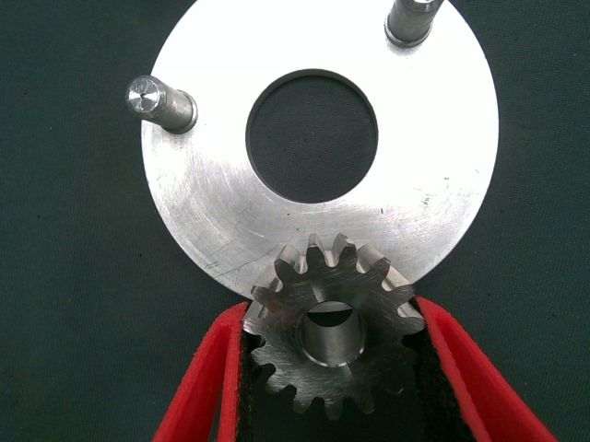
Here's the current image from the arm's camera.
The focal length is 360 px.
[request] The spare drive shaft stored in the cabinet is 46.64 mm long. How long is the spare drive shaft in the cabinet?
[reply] The spare drive shaft is 46.64 mm long.
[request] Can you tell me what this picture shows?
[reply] A gripper with red fingers holds a toothed metal part in front of a round silver plate with a central hole and upright posts, on a dark surface.
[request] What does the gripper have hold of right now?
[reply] a metal gear
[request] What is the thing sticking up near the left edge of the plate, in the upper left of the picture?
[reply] It is a short, shiny metal pin.
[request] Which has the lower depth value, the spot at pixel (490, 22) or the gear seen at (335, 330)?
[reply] gear seen at (335, 330)
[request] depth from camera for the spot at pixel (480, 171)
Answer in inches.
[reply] 5.2
